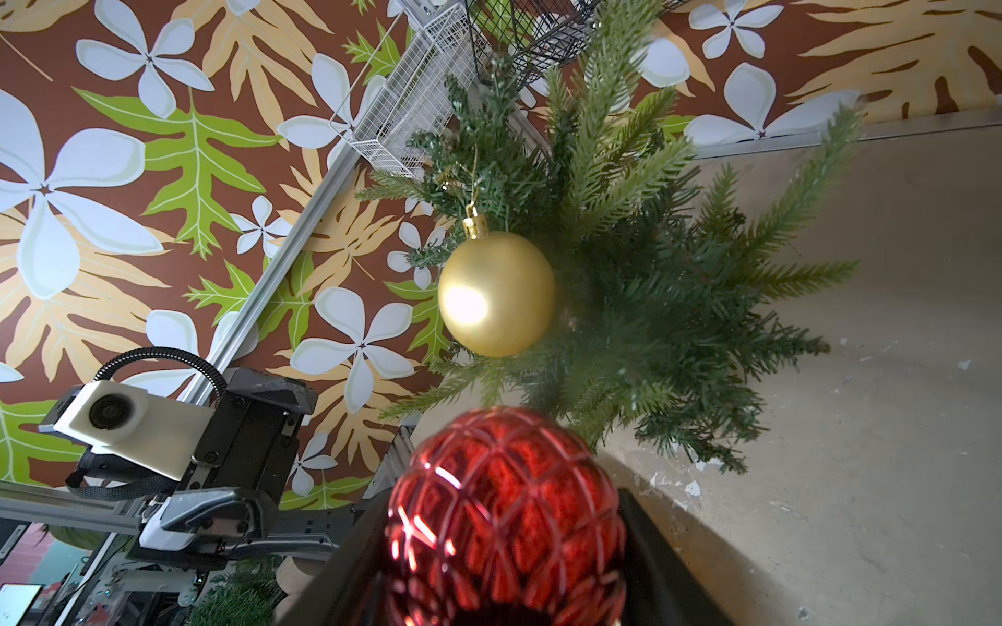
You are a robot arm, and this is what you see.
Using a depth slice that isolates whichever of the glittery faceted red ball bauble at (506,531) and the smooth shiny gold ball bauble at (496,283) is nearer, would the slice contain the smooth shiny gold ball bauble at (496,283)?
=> No.
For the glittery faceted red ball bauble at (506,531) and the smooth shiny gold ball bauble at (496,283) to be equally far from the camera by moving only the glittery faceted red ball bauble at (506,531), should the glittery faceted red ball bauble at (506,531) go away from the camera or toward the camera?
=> Away from the camera.
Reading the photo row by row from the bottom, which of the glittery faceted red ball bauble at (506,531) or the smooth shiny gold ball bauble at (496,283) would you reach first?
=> The glittery faceted red ball bauble.
